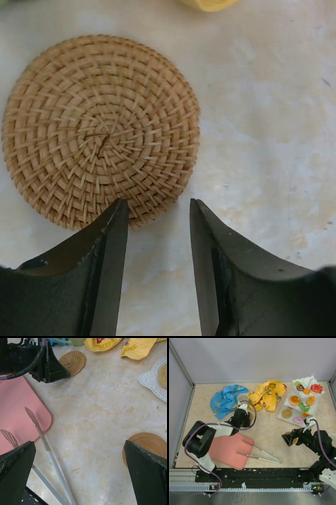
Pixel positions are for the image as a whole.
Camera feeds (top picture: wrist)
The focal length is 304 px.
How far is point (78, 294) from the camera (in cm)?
6.1
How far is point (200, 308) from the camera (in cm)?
11.3
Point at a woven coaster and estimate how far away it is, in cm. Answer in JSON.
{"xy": [102, 130], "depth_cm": 15.2}
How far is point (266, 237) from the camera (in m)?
0.17
